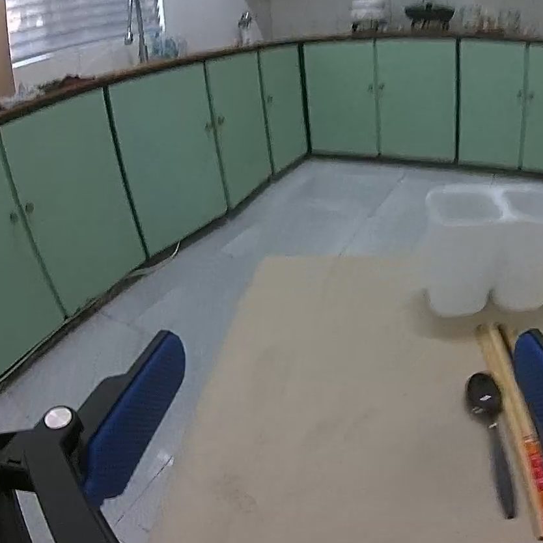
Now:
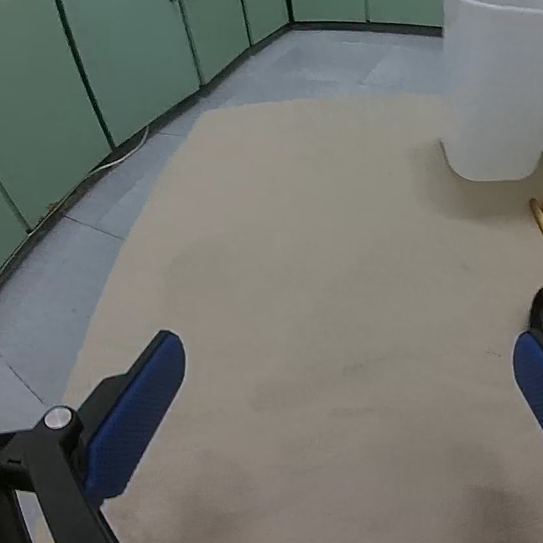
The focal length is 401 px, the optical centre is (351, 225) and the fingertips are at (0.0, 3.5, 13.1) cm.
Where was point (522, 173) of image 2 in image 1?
[476, 308]
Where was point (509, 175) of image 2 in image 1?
[467, 310]
